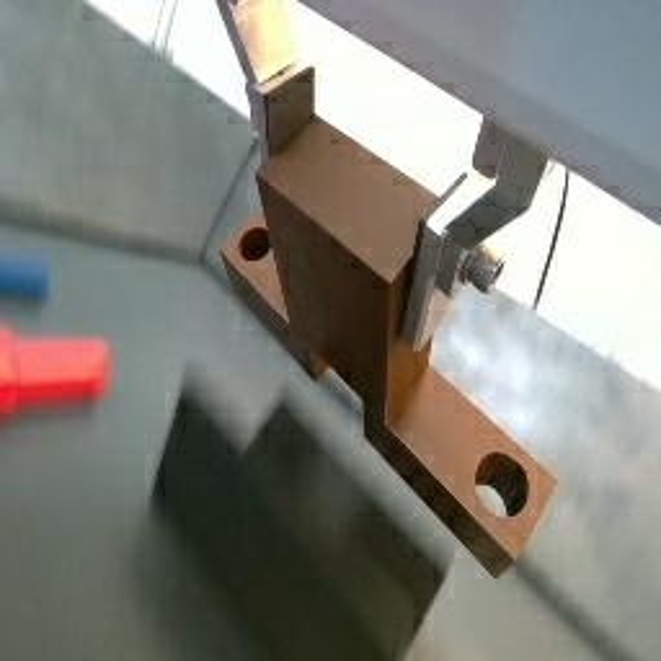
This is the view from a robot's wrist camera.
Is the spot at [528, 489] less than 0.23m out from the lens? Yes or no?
yes
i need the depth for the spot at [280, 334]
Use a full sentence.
The camera sees the spot at [280, 334] at a depth of 0.216m.
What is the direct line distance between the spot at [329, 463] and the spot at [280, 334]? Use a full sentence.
The distance from the spot at [329, 463] to the spot at [280, 334] is 0.062m.
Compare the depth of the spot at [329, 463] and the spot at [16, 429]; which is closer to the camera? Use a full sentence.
Comparing the spot at [329, 463] with the spot at [16, 429], the nearer to the camera is the spot at [16, 429].
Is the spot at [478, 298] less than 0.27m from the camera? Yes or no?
no
